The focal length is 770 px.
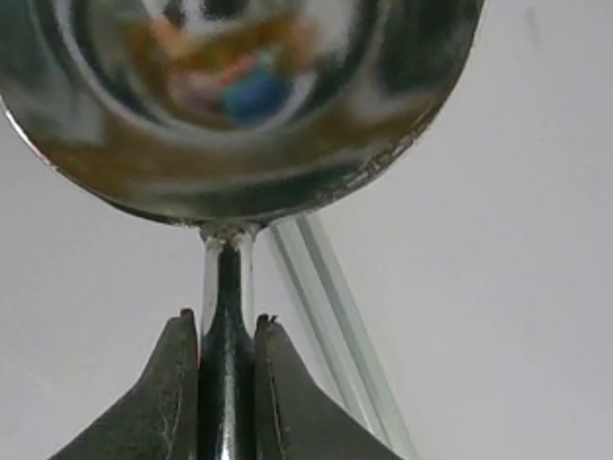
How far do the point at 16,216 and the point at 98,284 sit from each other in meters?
0.063

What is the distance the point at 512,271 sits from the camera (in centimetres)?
42.2

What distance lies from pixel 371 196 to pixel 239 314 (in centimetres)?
36.5

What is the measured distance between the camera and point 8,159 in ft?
1.400

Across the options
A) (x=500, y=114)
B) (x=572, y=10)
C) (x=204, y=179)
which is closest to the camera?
(x=204, y=179)

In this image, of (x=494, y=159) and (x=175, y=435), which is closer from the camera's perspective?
(x=175, y=435)

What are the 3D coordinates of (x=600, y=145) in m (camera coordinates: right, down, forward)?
(0.134, -0.039, 0.362)

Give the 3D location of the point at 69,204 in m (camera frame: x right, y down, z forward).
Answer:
(-0.141, -0.015, 0.445)

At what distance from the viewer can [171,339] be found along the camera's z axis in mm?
124

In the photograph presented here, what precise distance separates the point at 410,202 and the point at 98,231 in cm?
18.7

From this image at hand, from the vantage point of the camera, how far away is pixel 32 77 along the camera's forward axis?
99mm

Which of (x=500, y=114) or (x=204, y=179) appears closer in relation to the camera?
(x=204, y=179)

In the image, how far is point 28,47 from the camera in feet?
0.317

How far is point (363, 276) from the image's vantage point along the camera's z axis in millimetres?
513

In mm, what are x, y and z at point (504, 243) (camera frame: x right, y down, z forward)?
(105, 7, 420)

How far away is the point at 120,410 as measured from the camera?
3.73 inches

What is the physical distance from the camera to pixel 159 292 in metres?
0.472

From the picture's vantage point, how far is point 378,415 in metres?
0.538

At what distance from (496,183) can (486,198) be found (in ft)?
0.040

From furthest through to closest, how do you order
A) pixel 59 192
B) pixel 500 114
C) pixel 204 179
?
1. pixel 59 192
2. pixel 500 114
3. pixel 204 179

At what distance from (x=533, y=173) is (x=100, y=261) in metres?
0.248

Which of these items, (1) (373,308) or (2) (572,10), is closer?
(2) (572,10)

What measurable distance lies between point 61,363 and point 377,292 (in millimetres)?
205
